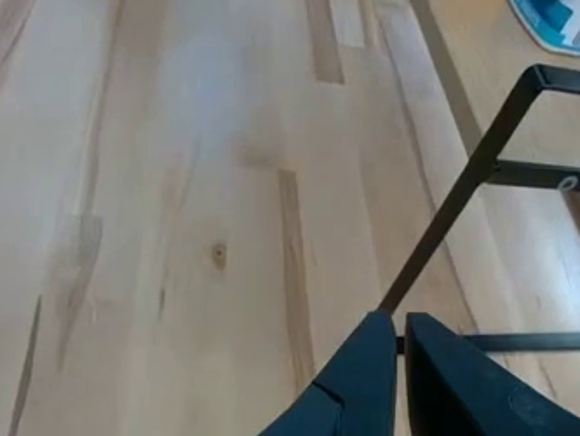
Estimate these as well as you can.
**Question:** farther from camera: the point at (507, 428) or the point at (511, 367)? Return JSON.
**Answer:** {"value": "point at (511, 367)"}

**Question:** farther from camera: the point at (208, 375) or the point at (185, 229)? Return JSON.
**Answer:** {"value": "point at (185, 229)"}

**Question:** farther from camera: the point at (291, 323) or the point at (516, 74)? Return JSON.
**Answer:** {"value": "point at (291, 323)"}

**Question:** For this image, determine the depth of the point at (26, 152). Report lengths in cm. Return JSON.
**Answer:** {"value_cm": 33.5}

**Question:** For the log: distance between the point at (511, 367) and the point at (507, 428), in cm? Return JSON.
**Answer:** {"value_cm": 27.2}

